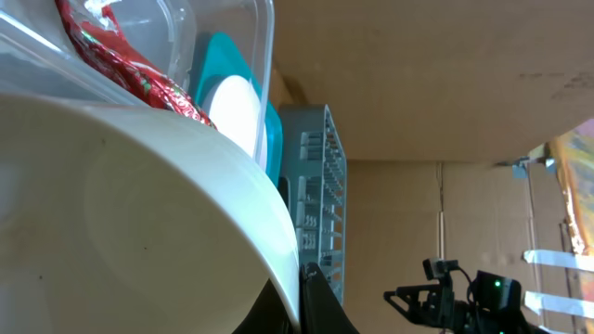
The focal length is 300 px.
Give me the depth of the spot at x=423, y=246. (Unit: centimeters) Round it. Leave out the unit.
114
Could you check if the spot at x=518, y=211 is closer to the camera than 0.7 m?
no
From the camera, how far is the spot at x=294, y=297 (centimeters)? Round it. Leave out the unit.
7
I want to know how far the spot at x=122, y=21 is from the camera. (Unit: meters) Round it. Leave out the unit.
0.25
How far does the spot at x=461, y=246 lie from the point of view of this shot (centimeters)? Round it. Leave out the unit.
112
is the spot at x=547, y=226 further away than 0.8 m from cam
yes
